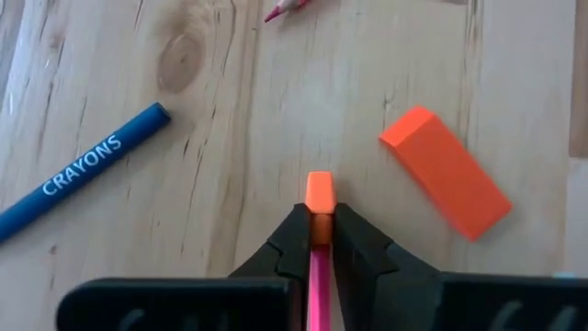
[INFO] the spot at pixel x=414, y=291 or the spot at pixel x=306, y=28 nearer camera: the spot at pixel x=414, y=291
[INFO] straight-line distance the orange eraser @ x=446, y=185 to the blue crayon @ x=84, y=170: 11.3 cm
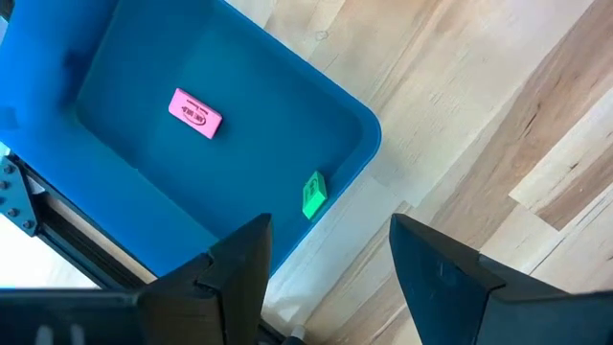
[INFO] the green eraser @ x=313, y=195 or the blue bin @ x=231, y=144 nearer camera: the green eraser
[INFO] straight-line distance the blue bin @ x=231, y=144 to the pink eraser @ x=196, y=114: 3.7 cm
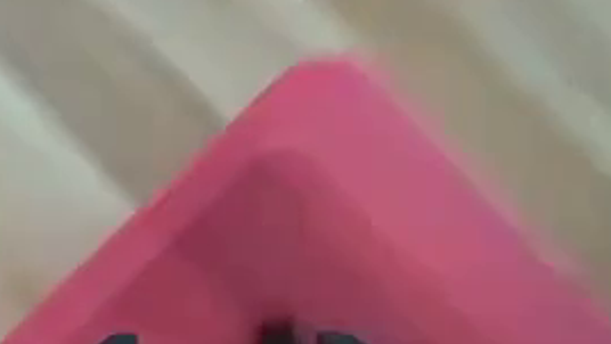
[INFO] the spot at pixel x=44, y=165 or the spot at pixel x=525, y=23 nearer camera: the spot at pixel x=44, y=165
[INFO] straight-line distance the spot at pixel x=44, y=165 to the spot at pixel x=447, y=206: 14.5 cm
